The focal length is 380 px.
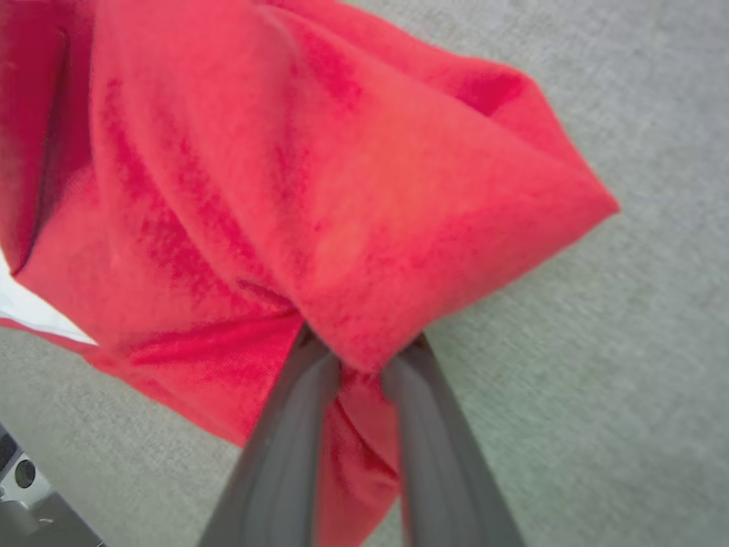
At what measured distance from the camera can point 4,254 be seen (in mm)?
120

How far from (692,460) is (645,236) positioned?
0.068m

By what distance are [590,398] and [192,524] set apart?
14.3 cm

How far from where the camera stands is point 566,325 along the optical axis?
11.4 centimetres

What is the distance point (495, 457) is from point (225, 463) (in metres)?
0.090

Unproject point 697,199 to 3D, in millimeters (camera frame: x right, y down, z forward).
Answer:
(104, -23, 114)

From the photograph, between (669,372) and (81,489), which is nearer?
(669,372)

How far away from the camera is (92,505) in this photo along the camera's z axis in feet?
0.474

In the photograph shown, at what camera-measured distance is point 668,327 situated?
0.111 metres

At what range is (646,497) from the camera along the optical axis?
0.354ft

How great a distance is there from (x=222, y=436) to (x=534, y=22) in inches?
6.97

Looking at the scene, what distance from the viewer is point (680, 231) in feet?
0.372

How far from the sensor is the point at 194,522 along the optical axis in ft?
0.430

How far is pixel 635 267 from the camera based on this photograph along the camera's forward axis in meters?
0.113

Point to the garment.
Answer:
[252,191]

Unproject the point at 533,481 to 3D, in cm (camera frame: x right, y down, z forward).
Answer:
(5.1, 6.3, 11.2)

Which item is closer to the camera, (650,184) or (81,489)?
(650,184)

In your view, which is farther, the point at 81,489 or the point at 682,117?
the point at 81,489
